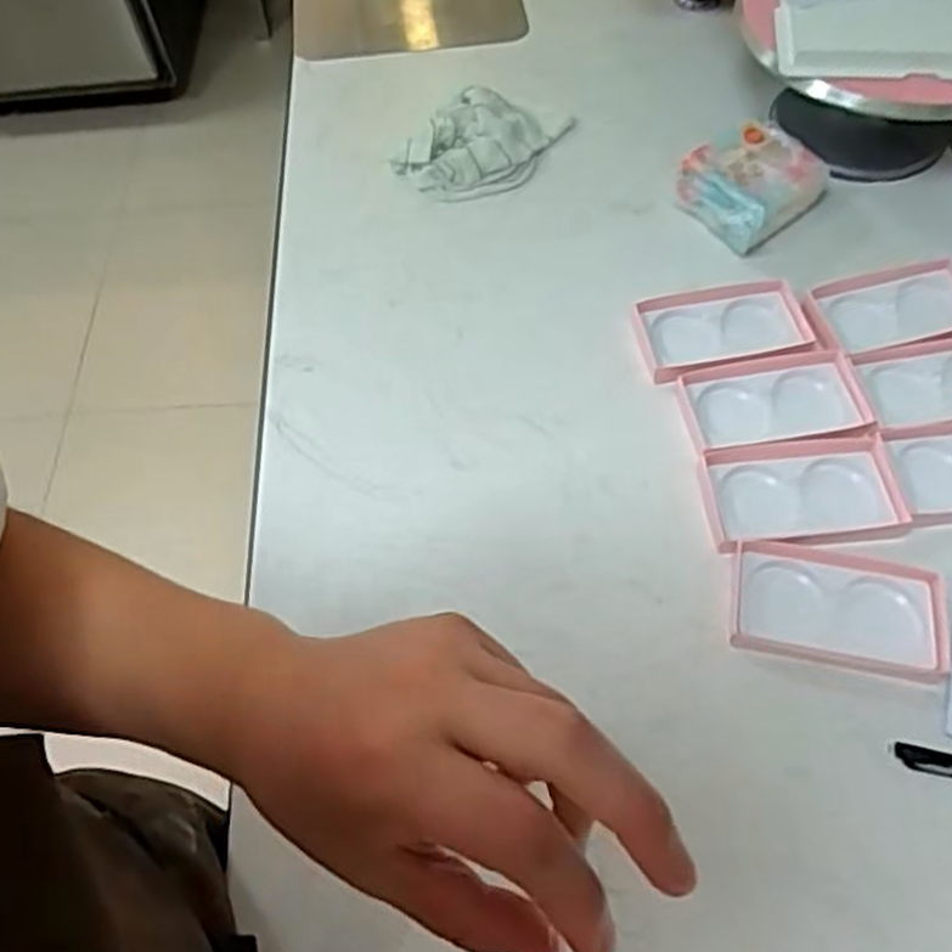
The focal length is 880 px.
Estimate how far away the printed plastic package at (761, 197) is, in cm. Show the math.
Opposite edges: (699, 223), (795, 139)
True size ≈ 12.8 cm
Apparent size = √((795 − 699)² + (223 − 139)²) = 128 px
Distance = focal length × true size / apparent size = 880 × 12.8 / 128 = 88.0 cm
